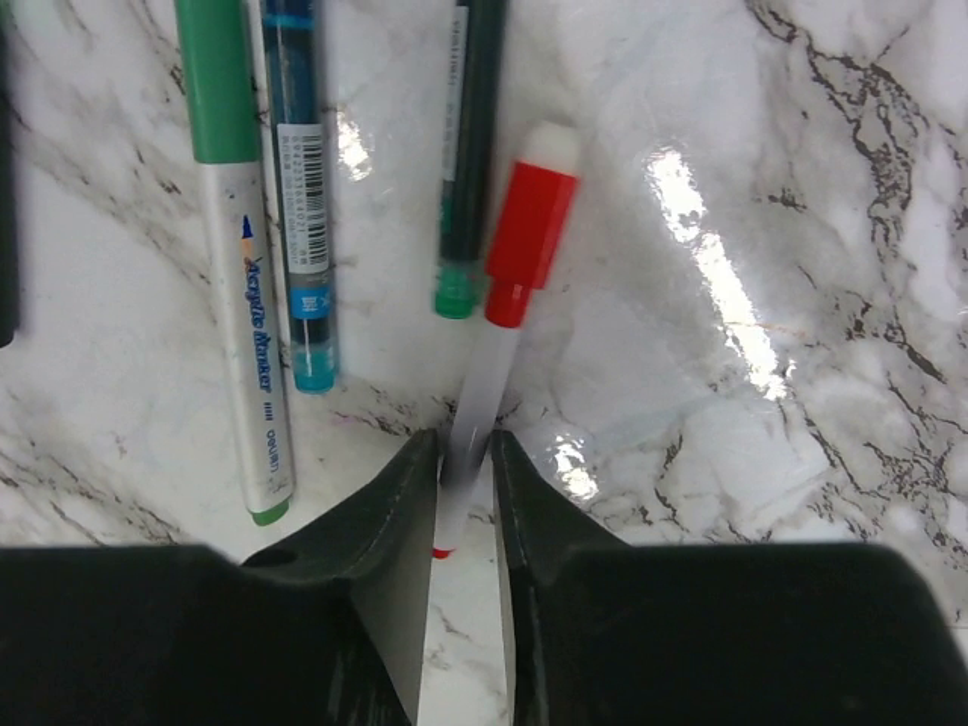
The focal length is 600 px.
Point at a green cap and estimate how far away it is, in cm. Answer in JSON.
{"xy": [214, 26], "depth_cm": 10.7}
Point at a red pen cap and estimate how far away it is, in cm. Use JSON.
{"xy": [542, 188], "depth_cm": 11.6}
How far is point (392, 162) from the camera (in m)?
0.12
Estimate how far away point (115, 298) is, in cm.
14.2
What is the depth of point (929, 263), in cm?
12.3
